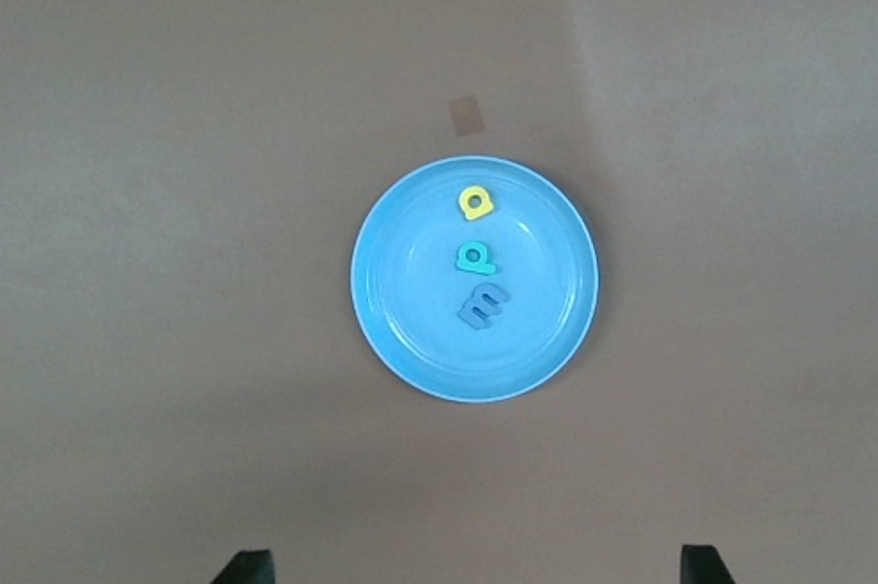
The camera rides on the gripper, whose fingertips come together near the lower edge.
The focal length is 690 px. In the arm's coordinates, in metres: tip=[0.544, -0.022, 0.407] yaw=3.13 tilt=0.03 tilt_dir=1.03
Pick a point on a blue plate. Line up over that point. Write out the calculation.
Blue plate: at (539, 330)
Where the gripper would land: (520, 319)
Gap right in the image ≈ 0.014 m
Gap up in the image ≈ -0.009 m
Image right, in the arm's axes = (cos(yaw), sin(yaw)) = (cos(3.13), sin(3.13)) = (-1.000, 0.012)
Image up, in the arm's axes = (-sin(yaw), cos(yaw)) = (-0.012, -1.000)
Move = gap right × image right + gap up × image up = 0.014 × (-1.000, 0.012) + (-0.009) × (-0.012, -1.000) = (-0.014, 0.009) m
Target = tip + move = (0.544, -0.022) + (-0.014, 0.009) = (0.530, -0.013) m
Distance to move = √((-0.014)² + 0.009²) = 0.017 m
Lined up to begin with (within 0.02 m)? 0.017 < 0.02, so yes
